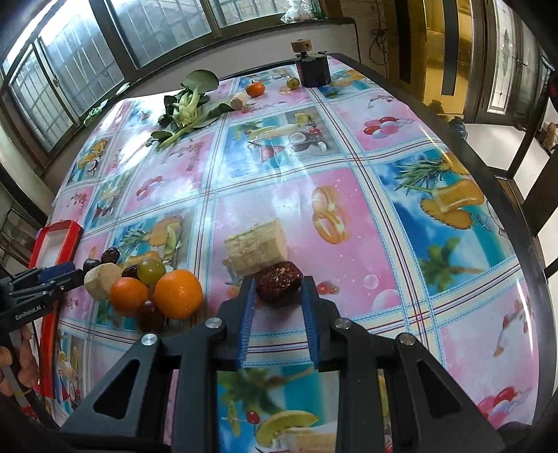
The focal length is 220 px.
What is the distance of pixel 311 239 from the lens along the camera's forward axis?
15.1 cm

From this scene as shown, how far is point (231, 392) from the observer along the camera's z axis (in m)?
0.104

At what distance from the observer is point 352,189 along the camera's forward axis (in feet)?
0.544

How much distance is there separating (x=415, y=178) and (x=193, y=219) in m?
0.205

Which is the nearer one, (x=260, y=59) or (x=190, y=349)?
(x=190, y=349)

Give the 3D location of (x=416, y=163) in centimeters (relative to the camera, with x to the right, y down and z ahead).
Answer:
(12.8, -6.1, 16.0)

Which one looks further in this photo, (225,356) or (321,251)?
(321,251)

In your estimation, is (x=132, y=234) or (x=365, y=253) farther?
(x=132, y=234)

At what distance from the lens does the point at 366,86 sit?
10.35 inches

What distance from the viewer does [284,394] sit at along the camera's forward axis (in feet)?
0.322

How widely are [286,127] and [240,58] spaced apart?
3.522 ft

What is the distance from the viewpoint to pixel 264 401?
9.7cm

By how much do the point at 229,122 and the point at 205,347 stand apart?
30.9cm

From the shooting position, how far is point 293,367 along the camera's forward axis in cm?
10.7

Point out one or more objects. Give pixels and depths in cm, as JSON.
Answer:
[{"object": "wrinkled red date", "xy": [279, 283], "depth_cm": 12.2}, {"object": "green grape", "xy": [151, 271], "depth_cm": 14.6}, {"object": "frame held bare patterned worktop", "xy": [436, 227], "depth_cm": 12.7}, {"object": "cut pale chunk", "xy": [256, 248], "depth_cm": 12.8}]

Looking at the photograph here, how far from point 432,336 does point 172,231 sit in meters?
0.227

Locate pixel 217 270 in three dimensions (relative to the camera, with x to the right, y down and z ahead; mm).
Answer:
(-45, 31, 157)

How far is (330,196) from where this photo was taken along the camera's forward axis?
168 mm
